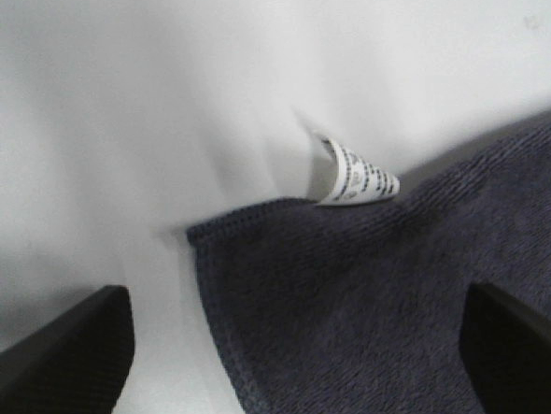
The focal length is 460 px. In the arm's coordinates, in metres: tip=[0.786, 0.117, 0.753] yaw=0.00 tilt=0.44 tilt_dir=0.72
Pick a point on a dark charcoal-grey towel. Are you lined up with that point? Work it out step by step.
Dark charcoal-grey towel: at (332, 306)
Where the gripper would land: (275, 298)
Offset right in the picture ≈ 0.020 m
Offset up in the picture ≈ -0.004 m
Picture right, in the arm's axes = (cos(yaw), sin(yaw)) = (cos(0.00), sin(0.00)) = (1.000, 0.000)
Picture up, in the arm's axes = (-sin(yaw), cos(yaw)) = (0.000, 1.000)
Move = offset right · picture right + offset up · picture up = 0.020 · (1.000, 0.000) + (-0.004) · (0.000, 1.000) = (0.020, -0.004) m
Target = tip + move = (0.786, 0.117) + (0.020, -0.004) = (0.806, 0.113) m
Distance to move = √(0.020² + (-0.004)²) = 0.02040 m
Lined up (within 0.02 m)? 0.02040 ≥ 0.02, so no
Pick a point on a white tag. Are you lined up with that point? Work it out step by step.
White tag: at (361, 182)
Where the gripper would land: (275, 298)
Offset right in the picture ≈ 0.023 m
Offset up in the picture ≈ 0.036 m
Picture right, in the arm's axes = (cos(yaw), sin(yaw)) = (cos(0.00), sin(0.00)) = (1.000, 0.000)
Picture up, in the arm's axes = (-sin(yaw), cos(yaw)) = (0.000, 1.000)
Move = offset right · picture right + offset up · picture up = 0.023 · (1.000, 0.000) + 0.036 · (0.000, 1.000) = (0.023, 0.036) m
Target = tip + move = (0.786, 0.117) + (0.023, 0.036) = (0.809, 0.153) m
Distance to move = √(0.023² + 0.036²) = 0.043 m
Lined up (within 0.02 m)? 0.043 ≥ 0.02, so no
